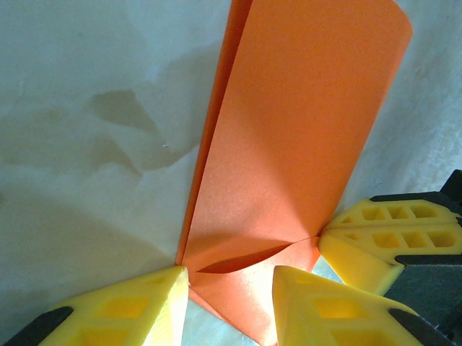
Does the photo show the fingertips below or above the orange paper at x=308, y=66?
Below.
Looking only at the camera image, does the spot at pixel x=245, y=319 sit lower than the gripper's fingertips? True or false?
True.
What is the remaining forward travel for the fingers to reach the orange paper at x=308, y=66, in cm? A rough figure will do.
3 cm.
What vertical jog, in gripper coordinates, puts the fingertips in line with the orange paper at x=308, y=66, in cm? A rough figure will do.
Up by 6 cm.
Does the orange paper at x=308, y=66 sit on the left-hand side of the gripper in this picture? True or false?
False.
